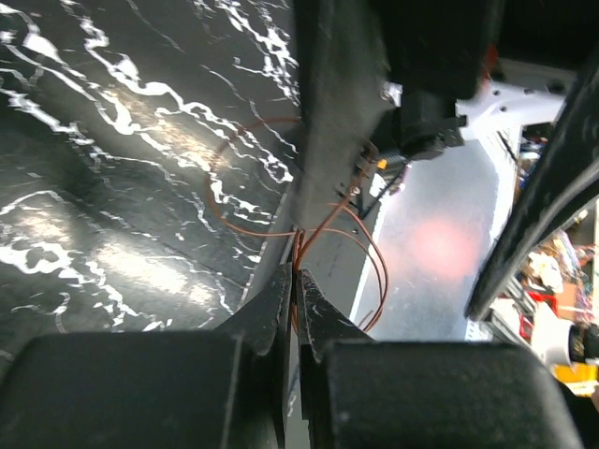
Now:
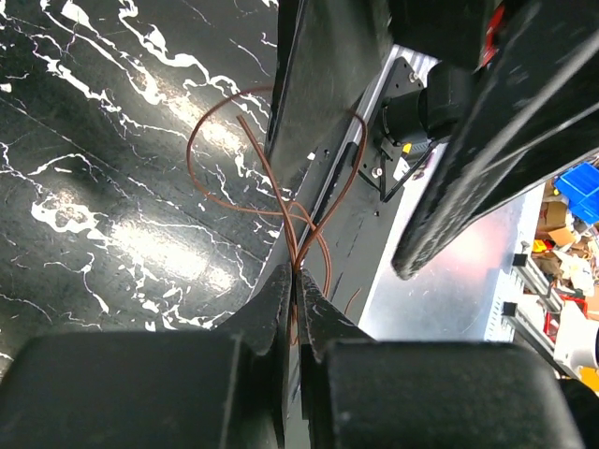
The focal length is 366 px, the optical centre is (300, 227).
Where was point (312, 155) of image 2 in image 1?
[290, 177]
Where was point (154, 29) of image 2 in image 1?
[124, 58]
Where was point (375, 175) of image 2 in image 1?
[353, 193]
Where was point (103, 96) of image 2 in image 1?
[72, 129]
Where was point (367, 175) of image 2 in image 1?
[345, 193]
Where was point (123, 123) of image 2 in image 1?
[94, 155]
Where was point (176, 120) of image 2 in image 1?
[150, 149]
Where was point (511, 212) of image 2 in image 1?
[483, 220]
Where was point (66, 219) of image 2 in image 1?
[37, 259]
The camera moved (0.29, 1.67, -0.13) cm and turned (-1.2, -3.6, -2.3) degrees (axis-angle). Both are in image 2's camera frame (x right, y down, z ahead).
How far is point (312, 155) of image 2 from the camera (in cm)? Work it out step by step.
Same point in image 1: (290, 177)
Lens distortion: small
Corrected for the turn = (290, 177) rotated by (1.2, 3.6, 2.3) degrees = (315, 169)
Parallax in y = 169 − 155 = 14 px
Pixels from centre = 169 − 227 = -58 px
Depth = (focal length × move down − pixels from centre × move ahead) ÷ parallax = (366 × 1.67 − (-58) × (-0.13)) ÷ 14 = (611.22 − 7.54) ÷ 14 = 603.68 ÷ 14 = 43.1 cm
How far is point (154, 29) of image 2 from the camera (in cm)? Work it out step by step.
Same point in image 1: (124, 58)
Lens distortion: small
Corrected for the turn = (124, 58) rotated by (1.2, 3.6, 2.3) degrees = (157, 47)
Parallax in y = 47 − 29 = 18 px
Pixels from centre = 47 − 227 = -180 px
Depth = (focal length × move down − pixels from centre × move ahead) ÷ parallax = (366 × 1.67 − (-180) × (-0.13)) ÷ 18 = (611.22 − 23.4) ÷ 18 = 587.82 ÷ 18 = 32.7 cm
